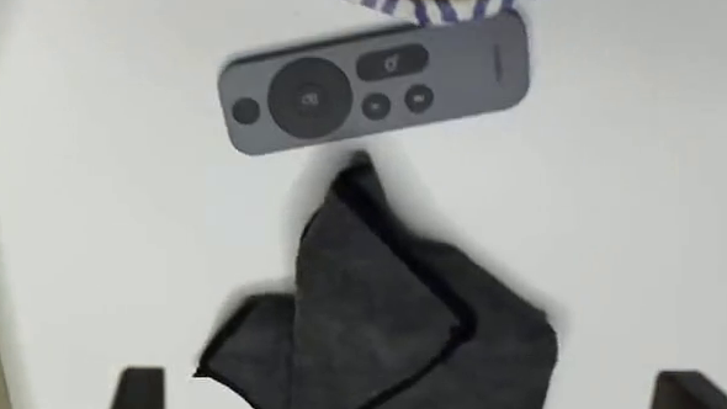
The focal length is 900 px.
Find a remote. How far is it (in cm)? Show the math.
Pixel: (375, 81)
Edges: (222, 111), (529, 52)
Apparent size = √((529 - 222)² + (111 - 52)²) = 313 px
Real size ≈ 14.2 cm
Depth = focal length · real size / apparent size = 900 · 14.2 / 313 = 40.8 cm
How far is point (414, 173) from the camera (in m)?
0.443
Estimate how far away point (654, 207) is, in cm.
44.2
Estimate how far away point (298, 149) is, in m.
0.443
